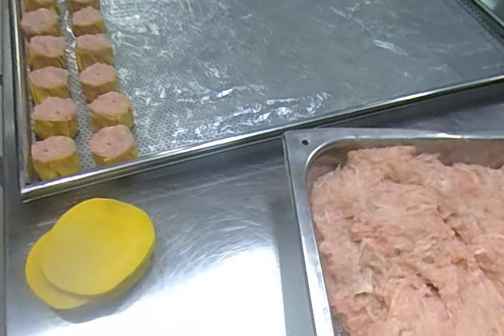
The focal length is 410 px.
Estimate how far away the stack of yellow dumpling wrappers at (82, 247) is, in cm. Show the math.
Endpoints: (136, 206), (42, 301)
Physical size ≈ 10.5 cm
Size in the image = √((136 - 42)² + (301 - 206)²) = 134 px
Depth = focal length × physical size / size in the image = 410 × 10.5 / 134 = 32.1 cm
